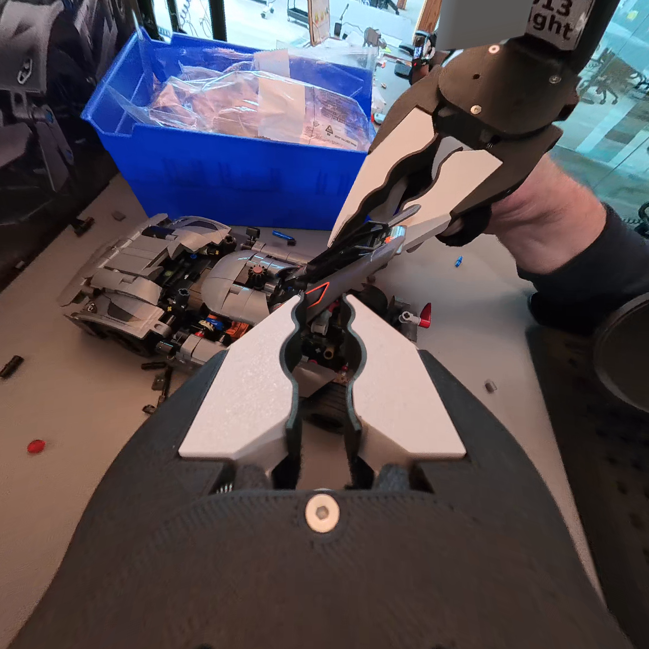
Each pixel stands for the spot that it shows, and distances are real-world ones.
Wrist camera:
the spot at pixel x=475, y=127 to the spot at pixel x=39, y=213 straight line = 36.0 cm
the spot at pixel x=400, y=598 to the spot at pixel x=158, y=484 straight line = 4.9 cm
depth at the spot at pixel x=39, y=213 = 24.8 cm
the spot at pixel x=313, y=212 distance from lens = 31.0 cm
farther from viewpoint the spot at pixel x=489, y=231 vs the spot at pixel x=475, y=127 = the spot at pixel x=489, y=231
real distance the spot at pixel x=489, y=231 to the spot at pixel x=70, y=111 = 40.0 cm
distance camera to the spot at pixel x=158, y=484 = 5.7 cm
